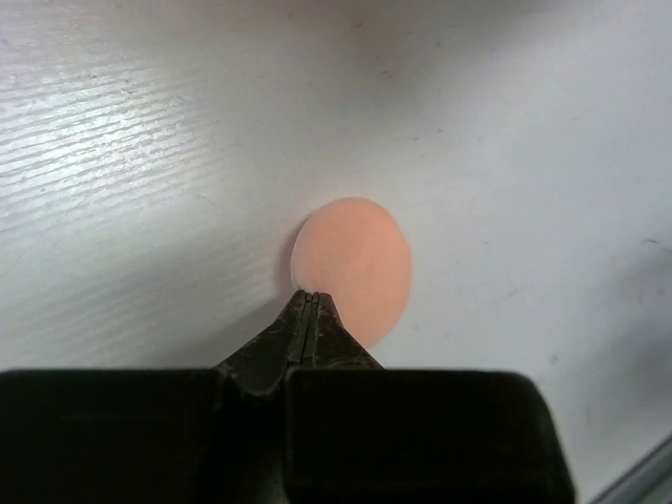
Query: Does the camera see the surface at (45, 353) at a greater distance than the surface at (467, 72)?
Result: No.
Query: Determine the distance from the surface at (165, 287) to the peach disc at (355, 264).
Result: 0.072 meters.
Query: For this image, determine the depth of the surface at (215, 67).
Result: 0.148 meters.
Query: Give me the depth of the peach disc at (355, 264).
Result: 0.166 meters.
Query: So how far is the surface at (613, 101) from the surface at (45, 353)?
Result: 0.298 meters.
